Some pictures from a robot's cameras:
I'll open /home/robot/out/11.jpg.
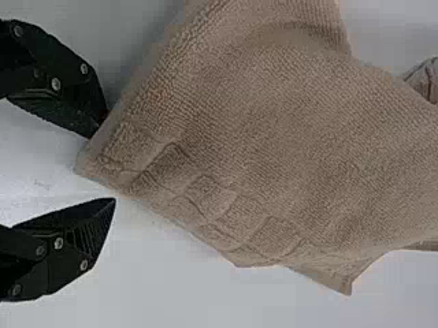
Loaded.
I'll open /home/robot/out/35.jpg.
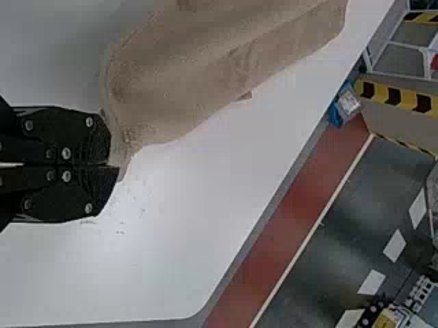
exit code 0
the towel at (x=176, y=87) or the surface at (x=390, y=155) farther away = The surface at (x=390, y=155)
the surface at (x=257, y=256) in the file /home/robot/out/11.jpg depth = 9.3 inches
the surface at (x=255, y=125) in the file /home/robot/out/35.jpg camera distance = 17.8 inches
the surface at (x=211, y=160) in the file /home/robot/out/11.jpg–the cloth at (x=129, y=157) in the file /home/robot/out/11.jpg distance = 2.0 inches
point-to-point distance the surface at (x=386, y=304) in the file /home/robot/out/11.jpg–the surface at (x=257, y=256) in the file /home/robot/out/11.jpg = 10.9 inches
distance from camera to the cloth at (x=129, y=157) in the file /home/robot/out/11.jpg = 7.1 inches
